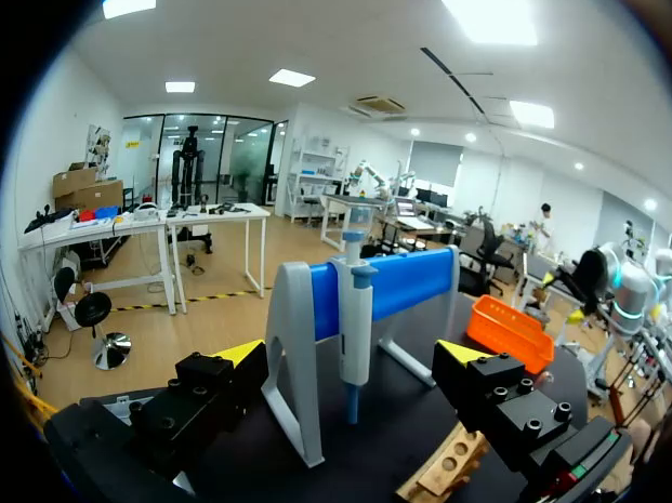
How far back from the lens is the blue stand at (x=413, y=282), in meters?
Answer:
Approx. 0.278 m
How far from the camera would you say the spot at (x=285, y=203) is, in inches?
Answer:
Approx. 187.3 in
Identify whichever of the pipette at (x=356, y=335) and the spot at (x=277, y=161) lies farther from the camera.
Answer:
The spot at (x=277, y=161)
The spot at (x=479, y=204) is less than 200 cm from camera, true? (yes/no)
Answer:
No
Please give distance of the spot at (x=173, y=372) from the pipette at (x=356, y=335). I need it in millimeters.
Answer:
Approx. 1413 mm
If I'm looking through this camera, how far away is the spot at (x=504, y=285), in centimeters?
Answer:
Approx. 306.0 cm
